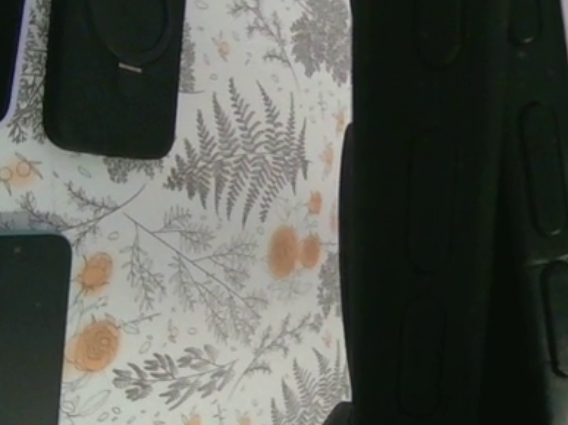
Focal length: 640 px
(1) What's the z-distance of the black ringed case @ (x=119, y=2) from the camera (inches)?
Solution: 13.1 in
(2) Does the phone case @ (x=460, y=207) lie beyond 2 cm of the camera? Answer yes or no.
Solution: yes
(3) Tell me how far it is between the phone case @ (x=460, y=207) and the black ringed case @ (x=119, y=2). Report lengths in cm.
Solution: 31.5 cm
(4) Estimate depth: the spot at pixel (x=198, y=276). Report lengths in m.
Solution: 0.417 m
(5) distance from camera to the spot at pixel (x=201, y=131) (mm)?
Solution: 407 mm
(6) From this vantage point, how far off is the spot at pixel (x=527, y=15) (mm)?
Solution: 55 mm
